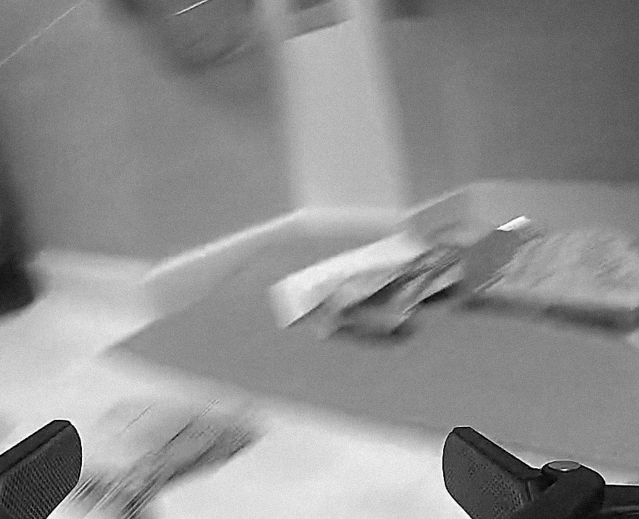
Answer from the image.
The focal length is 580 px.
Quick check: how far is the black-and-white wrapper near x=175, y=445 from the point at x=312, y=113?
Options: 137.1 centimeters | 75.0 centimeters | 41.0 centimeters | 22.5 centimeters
41.0 centimeters
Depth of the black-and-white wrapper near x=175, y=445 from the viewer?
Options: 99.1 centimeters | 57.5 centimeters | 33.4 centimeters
33.4 centimeters
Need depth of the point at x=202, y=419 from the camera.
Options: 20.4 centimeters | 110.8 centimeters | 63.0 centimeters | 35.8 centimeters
35.8 centimeters
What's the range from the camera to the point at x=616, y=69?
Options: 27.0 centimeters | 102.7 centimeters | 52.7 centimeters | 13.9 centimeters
52.7 centimeters
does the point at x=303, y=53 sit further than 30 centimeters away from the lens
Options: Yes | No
Yes
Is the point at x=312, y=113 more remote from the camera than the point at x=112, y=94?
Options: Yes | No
Yes
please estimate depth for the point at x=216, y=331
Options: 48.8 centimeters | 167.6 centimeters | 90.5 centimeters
48.8 centimeters
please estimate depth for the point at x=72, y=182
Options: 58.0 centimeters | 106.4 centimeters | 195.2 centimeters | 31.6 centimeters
58.0 centimeters
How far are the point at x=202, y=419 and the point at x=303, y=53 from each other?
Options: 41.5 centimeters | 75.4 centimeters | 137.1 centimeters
41.5 centimeters
